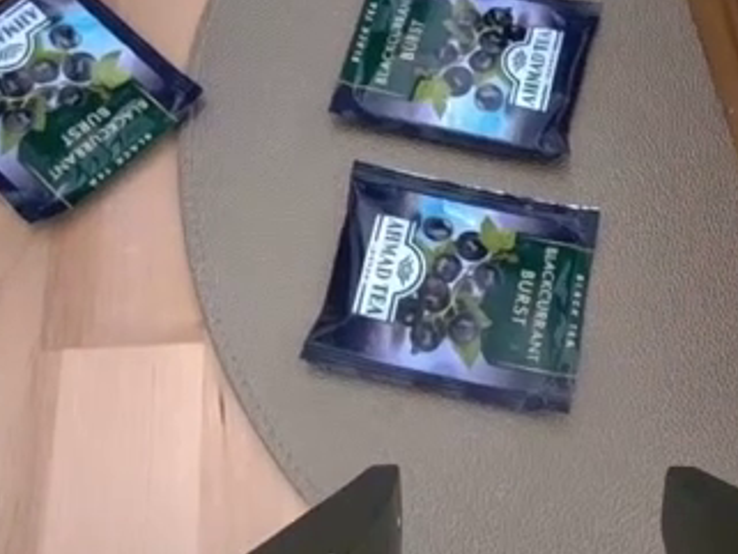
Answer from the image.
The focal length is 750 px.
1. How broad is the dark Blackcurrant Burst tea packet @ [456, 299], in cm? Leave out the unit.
7.3
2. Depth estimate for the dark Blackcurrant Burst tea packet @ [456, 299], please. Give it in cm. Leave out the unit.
21.6
